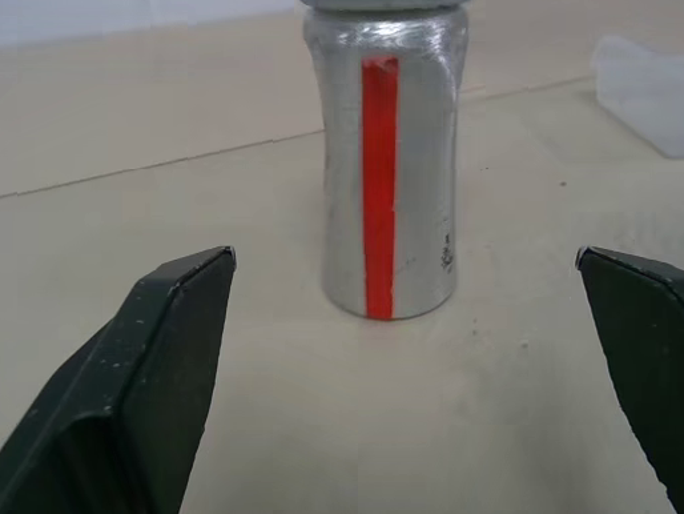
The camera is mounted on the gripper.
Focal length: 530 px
<question>the point at (434, 498) further than 19 cm from cam</question>
<answer>no</answer>
<question>Between the point at (205, 357) and the point at (405, 1), what's the distance?</question>
<answer>around 9.4 cm</answer>
<question>The point at (608, 129) vs the point at (409, 225): is the first one nearer the camera?</question>
<answer>no</answer>
<question>Nearer to camera: the point at (405, 1), or the point at (431, 236)?</question>
<answer>the point at (405, 1)</answer>
<question>Tell me how far into the scene the point at (417, 368) sits, measured from the camera.</question>
<answer>around 16.4 cm</answer>
<question>please estimate depth for the point at (205, 357)</question>
<answer>around 8.6 cm</answer>
<question>Tell me the distance between the point at (431, 236) and the point at (409, 225).</question>
<answer>around 1.0 cm</answer>
